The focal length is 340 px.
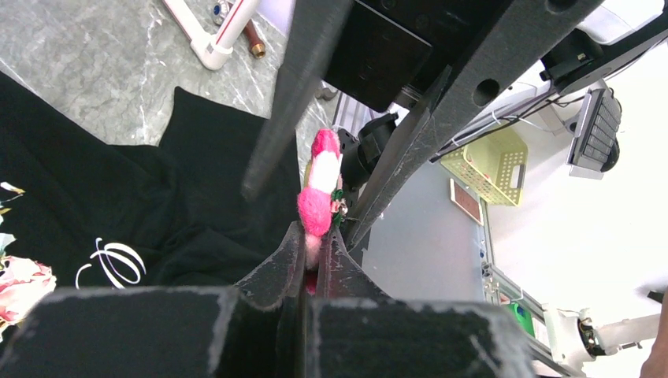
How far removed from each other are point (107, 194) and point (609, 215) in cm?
134.5

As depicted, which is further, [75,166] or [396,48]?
[75,166]

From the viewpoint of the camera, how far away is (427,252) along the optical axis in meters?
0.700

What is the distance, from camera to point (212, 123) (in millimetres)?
468

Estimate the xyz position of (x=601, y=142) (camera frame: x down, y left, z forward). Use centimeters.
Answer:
(-10.1, -56.1, 70.2)

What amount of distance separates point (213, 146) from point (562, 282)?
1.285 metres

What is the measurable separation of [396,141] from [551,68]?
374 mm

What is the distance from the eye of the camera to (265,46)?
617 mm

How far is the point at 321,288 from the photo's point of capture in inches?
3.16

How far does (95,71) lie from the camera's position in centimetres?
39.2

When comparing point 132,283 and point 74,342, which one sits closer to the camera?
point 74,342

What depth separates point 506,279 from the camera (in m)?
0.848

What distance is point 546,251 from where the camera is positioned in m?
1.127

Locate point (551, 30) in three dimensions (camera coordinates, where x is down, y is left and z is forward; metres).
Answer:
(-0.049, -0.067, 0.103)

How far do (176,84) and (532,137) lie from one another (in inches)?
38.96

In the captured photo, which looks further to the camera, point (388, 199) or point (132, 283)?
point (132, 283)

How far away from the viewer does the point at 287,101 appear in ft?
0.397

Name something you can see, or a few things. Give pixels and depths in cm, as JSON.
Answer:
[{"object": "brooch", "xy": [320, 189], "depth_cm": 12.3}]
